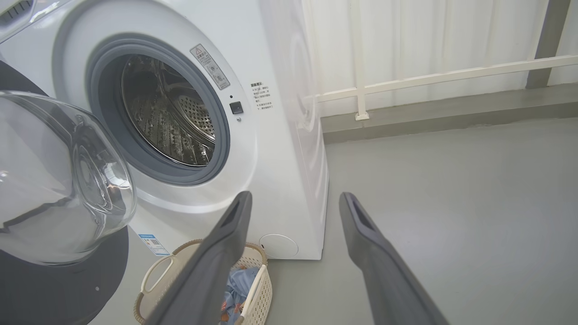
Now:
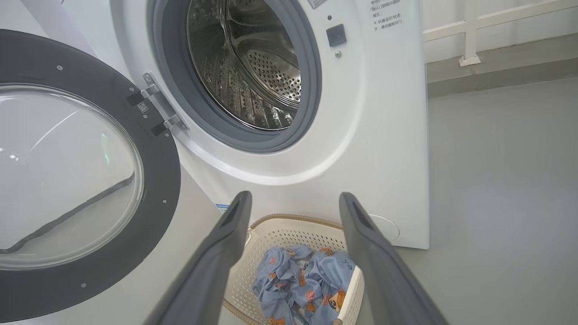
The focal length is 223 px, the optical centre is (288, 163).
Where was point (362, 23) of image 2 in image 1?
[250, 104]
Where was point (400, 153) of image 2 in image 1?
[285, 187]
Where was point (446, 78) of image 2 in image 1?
[345, 128]
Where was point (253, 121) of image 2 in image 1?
[181, 156]
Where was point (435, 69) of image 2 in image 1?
[338, 121]
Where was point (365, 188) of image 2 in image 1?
[267, 214]
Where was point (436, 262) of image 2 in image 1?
[324, 271]
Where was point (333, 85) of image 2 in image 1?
[238, 138]
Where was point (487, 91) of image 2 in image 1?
[374, 139]
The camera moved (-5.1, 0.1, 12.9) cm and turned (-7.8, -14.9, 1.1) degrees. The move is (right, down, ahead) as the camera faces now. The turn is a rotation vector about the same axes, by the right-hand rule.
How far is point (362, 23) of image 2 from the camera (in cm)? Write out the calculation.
In image 1: (250, 104)
Lens distortion: small
Without the rotation = (250, 104) rotated by (7.8, 14.9, -1.1) degrees = (307, 71)
Parallax in x = 307 - 362 = -55 px
Pixels from centre = 307 - 288 = 19 px
Depth = (focal length · move right - pixels from centre · move ahead) / parallax = (223 · (-5.1) - 19 · 12.9) / (-55) = (-1137.3 - 245.1) / (-55) = -1382.4 / (-55) = 25.1 cm
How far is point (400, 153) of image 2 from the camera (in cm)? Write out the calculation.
In image 1: (285, 187)
Lens distortion: small
Without the rotation = (285, 187) rotated by (7.8, 14.9, -1.1) degrees = (344, 156)
Parallax in x = 344 - 400 = -56 px
Pixels from centre = 344 - 288 = 56 px
Depth = (focal length · move right - pixels from centre · move ahead) / parallax = (223 · (-5.1) - 56 · 12.9) / (-56) = (-1137.3 - 722.4) / (-56) = -1859.7 / (-56) = 33.2 cm
